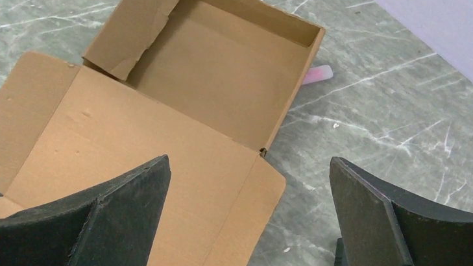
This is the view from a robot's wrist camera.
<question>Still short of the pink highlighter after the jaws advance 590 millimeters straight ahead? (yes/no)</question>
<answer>no</answer>
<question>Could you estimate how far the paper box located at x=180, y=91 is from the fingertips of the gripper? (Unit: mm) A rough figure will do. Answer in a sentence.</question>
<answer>The distance separating the paper box from the fingertips is 296 millimeters.</answer>
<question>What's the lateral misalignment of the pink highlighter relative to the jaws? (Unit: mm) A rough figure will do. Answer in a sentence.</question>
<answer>Laterally, the pink highlighter lies away from the gripper tips by 99 millimeters right.</answer>
